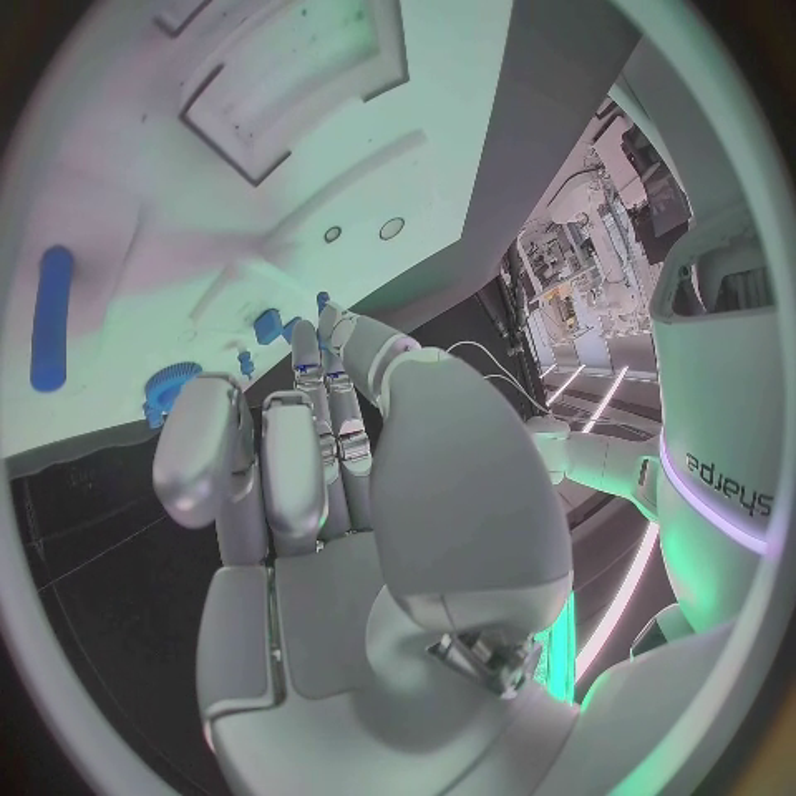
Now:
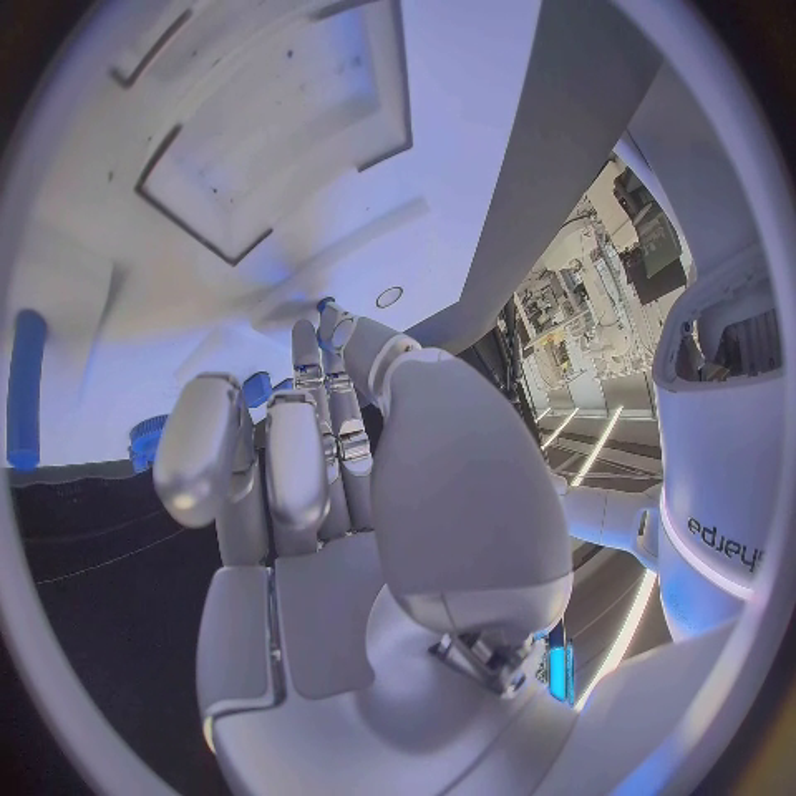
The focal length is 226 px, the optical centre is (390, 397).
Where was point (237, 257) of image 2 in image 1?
[259, 179]
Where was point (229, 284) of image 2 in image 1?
[247, 212]
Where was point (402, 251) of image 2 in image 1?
[403, 182]
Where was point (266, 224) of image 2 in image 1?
[285, 147]
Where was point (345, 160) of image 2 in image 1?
[352, 91]
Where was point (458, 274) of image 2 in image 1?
[458, 210]
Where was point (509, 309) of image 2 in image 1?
[513, 257]
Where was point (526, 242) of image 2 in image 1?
[525, 182]
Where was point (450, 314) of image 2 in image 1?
[451, 255]
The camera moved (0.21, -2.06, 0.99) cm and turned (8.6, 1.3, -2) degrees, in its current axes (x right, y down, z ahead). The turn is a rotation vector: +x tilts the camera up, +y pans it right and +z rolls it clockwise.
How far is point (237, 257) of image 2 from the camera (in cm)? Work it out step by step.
In image 1: (259, 179)
Lens distortion: too large to triangulate
Estimated depth ≈ 5.8 cm
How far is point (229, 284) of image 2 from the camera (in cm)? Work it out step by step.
In image 1: (247, 212)
Lens distortion: too large to triangulate
Estimated depth ≈ 8.4 cm
